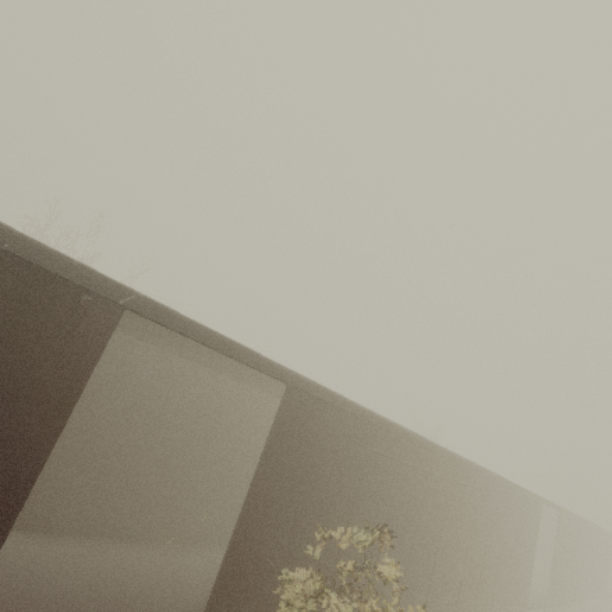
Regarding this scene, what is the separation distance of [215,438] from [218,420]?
387 mm

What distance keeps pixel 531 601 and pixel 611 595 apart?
57.9 ft

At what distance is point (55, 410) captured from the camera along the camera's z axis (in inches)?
179

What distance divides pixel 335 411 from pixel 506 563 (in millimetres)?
10948

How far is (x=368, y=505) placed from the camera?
857 centimetres

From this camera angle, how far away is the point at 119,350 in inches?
331

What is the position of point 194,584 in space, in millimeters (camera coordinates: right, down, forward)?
(-1818, 4591, 7829)

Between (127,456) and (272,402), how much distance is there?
3550mm

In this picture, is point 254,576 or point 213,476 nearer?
point 254,576

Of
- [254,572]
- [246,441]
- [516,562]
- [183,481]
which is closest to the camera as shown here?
[254,572]

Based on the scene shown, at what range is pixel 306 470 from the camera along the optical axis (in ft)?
23.6

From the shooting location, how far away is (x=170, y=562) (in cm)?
843

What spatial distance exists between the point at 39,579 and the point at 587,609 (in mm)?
33833

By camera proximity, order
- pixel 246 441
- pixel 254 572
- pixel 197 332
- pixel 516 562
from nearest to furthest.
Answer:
pixel 197 332 → pixel 254 572 → pixel 246 441 → pixel 516 562

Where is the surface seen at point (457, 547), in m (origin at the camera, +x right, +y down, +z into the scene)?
(3.89, 6.10, 11.59)

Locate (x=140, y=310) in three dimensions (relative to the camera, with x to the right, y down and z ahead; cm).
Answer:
(-177, 3, 490)

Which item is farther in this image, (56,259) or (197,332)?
(197,332)

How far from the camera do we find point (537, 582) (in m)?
22.8

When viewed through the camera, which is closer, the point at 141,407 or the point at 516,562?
the point at 141,407

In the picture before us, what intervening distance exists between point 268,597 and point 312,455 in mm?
2017

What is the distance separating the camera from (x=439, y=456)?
10.6m

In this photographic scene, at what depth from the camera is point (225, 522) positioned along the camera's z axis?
10.4m

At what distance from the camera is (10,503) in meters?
4.35
